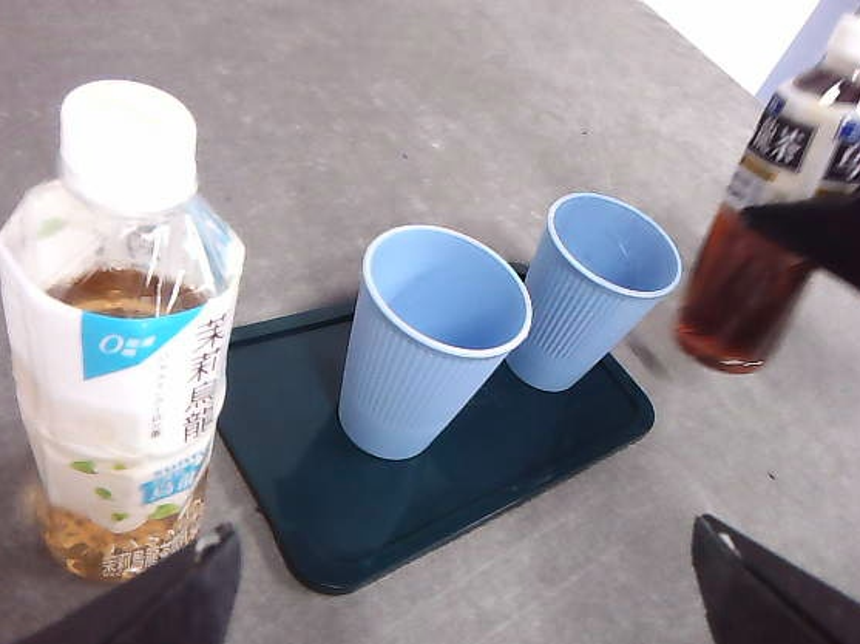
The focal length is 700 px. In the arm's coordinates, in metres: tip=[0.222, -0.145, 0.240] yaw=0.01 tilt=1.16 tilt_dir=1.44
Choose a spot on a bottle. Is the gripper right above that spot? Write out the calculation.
Bottle: at (119, 266)
Going straight down, the gripper lands: below the picture
Error right in the picture: about -0.088 m
Error up in the picture: about 0.086 m
Picture right, in the arm's axes = (cos(yaw), sin(yaw)) = (cos(0.01), sin(0.01)) = (1.000, 0.010)
Picture up, in the arm's axes = (-sin(yaw), cos(yaw)) = (-0.010, 1.000)
Move = error right * picture right + error up * picture up = -0.088 * (1.000, 0.010) + 0.086 * (-0.010, 1.000) = (-0.089, 0.085) m
New position = tip + move = (0.222, -0.145) + (-0.089, 0.085) = (0.133, -0.060) m
Length of the move = sqrt((-0.089)^2 + 0.085^2) = 0.123 m
Lined up (within 0.02 m)? 0.123 >= 0.02, so no
